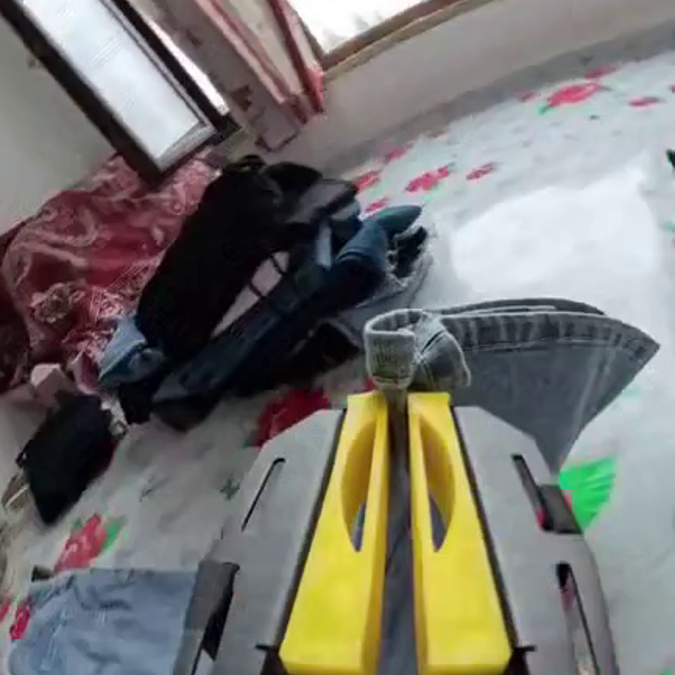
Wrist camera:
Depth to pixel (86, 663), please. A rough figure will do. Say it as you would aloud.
Seventeen inches
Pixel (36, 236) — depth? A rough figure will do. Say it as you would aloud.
Forty-seven inches
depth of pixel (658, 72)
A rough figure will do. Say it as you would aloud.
Thirty-seven inches
